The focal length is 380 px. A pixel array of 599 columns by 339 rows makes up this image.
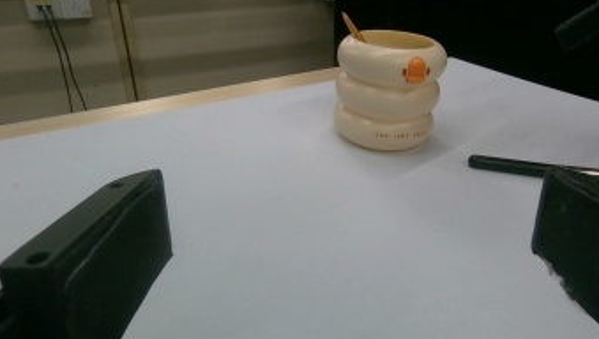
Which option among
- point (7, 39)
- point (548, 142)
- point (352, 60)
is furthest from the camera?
point (7, 39)

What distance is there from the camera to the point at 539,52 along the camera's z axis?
975 mm

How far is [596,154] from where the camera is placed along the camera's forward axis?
37.9cm

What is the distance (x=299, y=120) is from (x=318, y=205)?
0.16 metres

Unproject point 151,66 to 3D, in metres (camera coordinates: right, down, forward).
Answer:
(-0.576, -0.403, 1.496)

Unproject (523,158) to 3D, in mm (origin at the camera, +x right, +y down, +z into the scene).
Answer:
(221, -11, 368)

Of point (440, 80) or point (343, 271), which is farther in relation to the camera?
point (440, 80)

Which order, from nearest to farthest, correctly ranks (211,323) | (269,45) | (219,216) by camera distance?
(211,323), (219,216), (269,45)

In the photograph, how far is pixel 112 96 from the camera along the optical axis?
1.45 m

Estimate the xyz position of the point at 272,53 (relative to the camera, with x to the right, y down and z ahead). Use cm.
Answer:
(-12.2, -54.0, 177.5)

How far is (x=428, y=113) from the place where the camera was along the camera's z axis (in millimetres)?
366

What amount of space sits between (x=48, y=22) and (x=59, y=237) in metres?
1.47

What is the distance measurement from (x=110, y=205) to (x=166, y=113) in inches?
15.02

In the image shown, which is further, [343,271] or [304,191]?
[304,191]

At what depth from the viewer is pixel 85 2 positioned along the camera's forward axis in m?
1.26

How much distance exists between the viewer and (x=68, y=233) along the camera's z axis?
64 mm

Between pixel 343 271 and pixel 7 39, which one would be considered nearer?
pixel 343 271

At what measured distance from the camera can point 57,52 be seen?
50.23 inches

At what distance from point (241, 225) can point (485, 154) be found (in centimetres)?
25.2

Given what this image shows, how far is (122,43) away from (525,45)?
1.32 m

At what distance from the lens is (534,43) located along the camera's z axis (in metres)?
0.98

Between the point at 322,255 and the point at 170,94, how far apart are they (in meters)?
1.49

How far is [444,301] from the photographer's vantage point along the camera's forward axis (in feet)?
0.72
